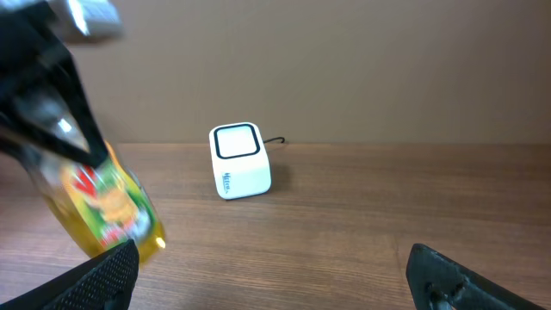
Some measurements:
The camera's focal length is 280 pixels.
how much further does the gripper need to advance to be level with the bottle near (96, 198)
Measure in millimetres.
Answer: 104
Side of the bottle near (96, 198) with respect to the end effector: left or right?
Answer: left
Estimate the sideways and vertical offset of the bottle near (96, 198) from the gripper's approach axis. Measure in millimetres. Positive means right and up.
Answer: [-134, -46]
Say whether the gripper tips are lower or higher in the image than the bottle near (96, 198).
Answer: lower
